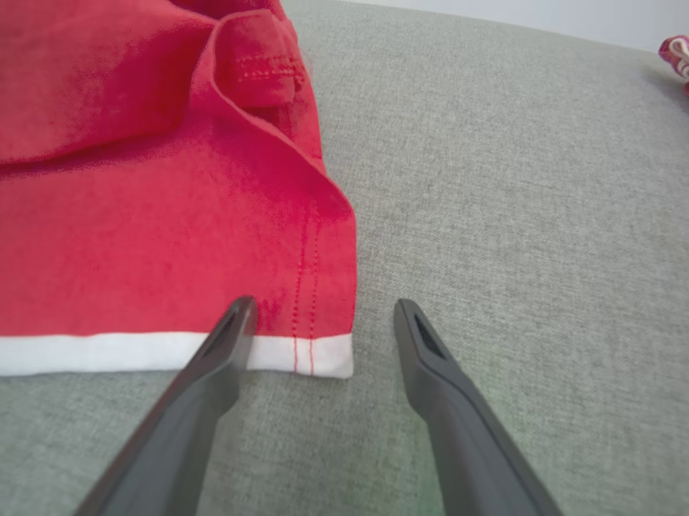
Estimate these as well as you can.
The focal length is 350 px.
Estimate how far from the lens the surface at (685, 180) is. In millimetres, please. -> 150
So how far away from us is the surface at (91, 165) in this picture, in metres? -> 0.123
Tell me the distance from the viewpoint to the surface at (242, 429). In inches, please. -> 3.9
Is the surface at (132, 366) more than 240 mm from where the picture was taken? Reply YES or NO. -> NO
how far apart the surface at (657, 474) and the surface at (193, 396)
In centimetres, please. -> 12.2
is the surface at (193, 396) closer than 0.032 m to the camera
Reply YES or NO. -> NO
